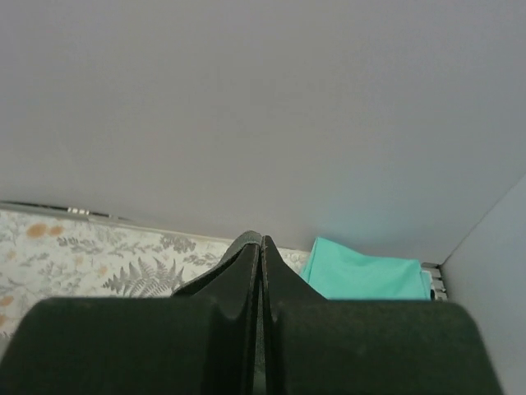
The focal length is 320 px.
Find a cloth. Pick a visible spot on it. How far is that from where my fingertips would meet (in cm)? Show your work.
Where the fingertips would meet: at (260, 242), depth ~ 14.9 cm
Cloth: at (342, 273), depth ~ 62.5 cm
Forward = object depth - fingertip depth = 62.5 - 14.9 = 47.6 cm
Right of the fingertips ~ 15.4 cm
Down from the fingertips ~ 12.1 cm
Total distance = sqrt(forward**2 + right**2 + down**2) = sqrt(47.6**2 + 15.4**2 + 12.1**2) = 51.5 cm
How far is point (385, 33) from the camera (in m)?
0.396
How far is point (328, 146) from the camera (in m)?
0.530
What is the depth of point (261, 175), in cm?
59.7
